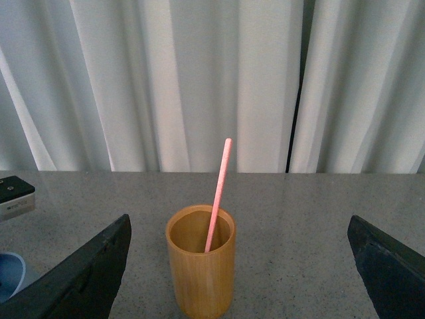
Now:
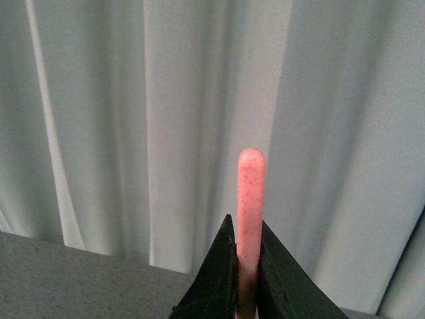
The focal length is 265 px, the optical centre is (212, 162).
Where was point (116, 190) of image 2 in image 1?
[72, 114]
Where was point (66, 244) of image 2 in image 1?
[38, 166]
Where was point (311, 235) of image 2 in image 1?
[227, 122]
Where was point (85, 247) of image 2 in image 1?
[55, 165]
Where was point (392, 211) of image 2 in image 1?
[272, 86]
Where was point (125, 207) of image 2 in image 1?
[83, 130]
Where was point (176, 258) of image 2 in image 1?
[130, 159]
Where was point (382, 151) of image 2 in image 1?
[255, 41]
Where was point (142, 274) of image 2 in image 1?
[106, 176]
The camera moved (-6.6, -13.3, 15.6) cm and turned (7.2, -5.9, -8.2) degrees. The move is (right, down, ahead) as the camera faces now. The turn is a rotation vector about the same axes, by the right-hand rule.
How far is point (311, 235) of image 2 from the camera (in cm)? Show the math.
Match in image 1: (227, 122)
Lens distortion: small
Corrected for the turn = (227, 122) rotated by (-7.2, 5.9, 8.2) degrees = (257, 160)
Disparity in y = 160 - 235 = -75 px
Pixels from centre = 160 - 162 = -2 px
Depth = (focal length * move down - pixels from centre * move ahead) / disparity = (265 * (-13.3) - (-2) * 15.6) / (-75) = (-3524.5 - (-31.2)) / (-75) = -3493.3 / (-75) = 46.6 cm
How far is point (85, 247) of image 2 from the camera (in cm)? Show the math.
Match in image 1: (55, 165)
Lens distortion: small
Corrected for the turn = (55, 165) rotated by (-7.2, 5.9, 8.2) degrees = (88, 178)
Disparity in y = 178 - 247 = -69 px
Pixels from centre = 178 - 162 = 16 px
Depth = (focal length * move down - pixels from centre * move ahead) / disparity = (265 * (-13.3) - 16 * 15.6) / (-69) = (-3524.5 - 249.6) / (-69) = -3774.1 / (-69) = 54.7 cm
